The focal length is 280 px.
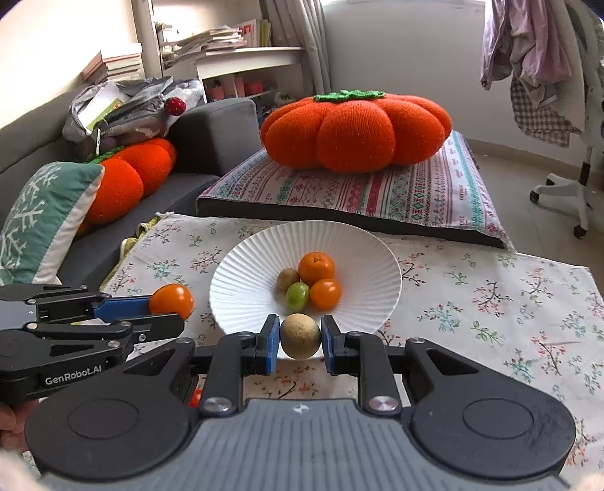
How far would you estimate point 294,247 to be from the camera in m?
0.373

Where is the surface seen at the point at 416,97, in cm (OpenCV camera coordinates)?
(22.6, -30.7, 44.7)

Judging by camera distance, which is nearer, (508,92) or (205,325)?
(205,325)

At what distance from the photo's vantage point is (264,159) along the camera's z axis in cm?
57.7

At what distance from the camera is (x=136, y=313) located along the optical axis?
0.601ft

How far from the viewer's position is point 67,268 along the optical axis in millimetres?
397

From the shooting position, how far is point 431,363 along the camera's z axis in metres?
0.071

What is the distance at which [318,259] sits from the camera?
322 millimetres

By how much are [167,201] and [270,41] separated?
69.46 inches

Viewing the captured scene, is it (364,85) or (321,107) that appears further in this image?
(364,85)

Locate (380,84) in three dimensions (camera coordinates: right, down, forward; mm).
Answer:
(546, -1159, 1587)

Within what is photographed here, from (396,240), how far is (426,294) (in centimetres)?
10.2

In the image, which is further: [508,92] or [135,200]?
[508,92]

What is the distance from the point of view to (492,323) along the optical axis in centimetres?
26.0

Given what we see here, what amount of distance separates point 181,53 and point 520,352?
1.541m

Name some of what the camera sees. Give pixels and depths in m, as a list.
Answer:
- grey sofa (211, 132): 0.593 m
- green fruit (296, 296): 0.303 m
- mandarin (316, 268): 0.319 m
- plate (362, 249): 0.341 m
- tan round fruit (299, 335): 0.133 m
- orange tomato (325, 294): 0.299 m

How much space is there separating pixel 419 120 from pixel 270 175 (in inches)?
10.92

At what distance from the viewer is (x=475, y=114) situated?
1403 millimetres
